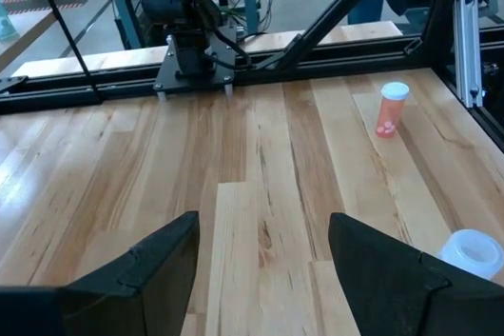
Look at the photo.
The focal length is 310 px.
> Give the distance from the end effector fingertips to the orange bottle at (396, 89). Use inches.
around 12.2 in
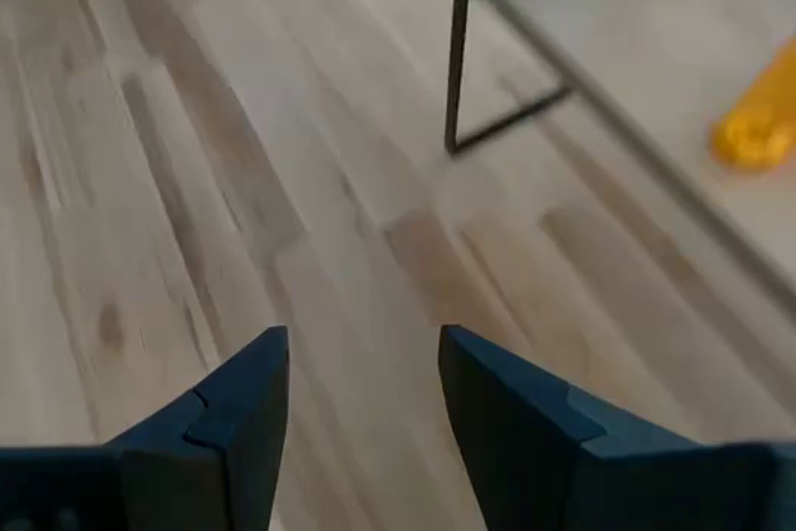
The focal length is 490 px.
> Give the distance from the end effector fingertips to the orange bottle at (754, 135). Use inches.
around 5.6 in
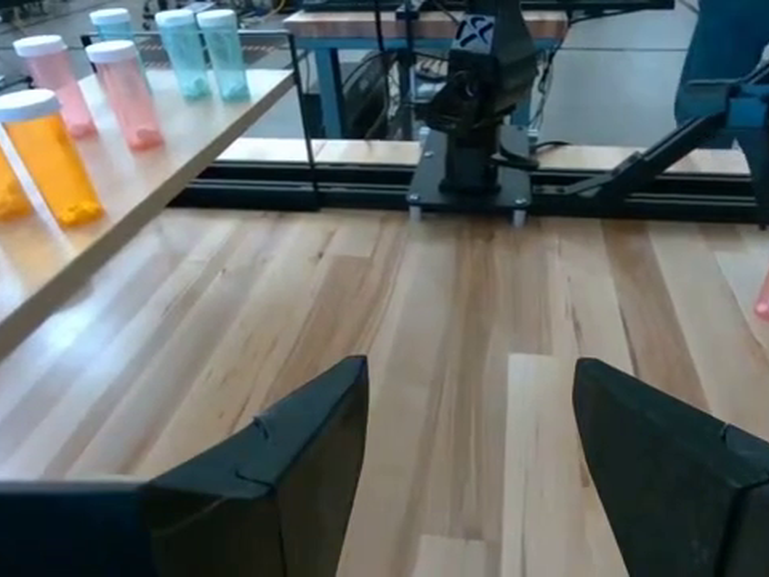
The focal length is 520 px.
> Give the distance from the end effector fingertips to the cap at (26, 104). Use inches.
around 9.8 in
